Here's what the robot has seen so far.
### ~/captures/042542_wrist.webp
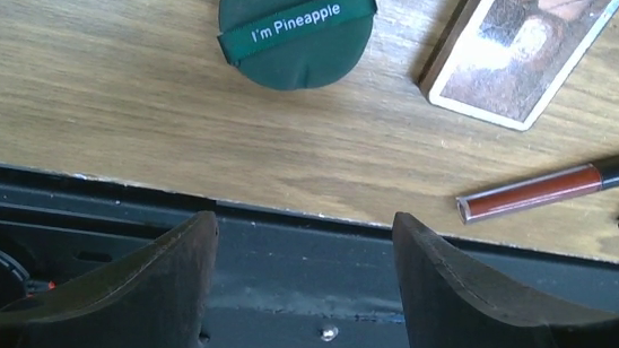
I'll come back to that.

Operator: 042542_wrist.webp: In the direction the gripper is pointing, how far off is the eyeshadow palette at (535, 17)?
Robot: 6.0 centimeters
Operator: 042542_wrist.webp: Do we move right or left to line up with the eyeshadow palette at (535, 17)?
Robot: Right
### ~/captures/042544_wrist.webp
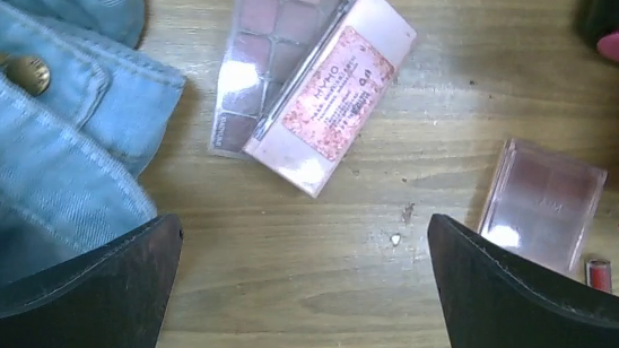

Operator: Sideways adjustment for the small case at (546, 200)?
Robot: 13.9 centimeters right
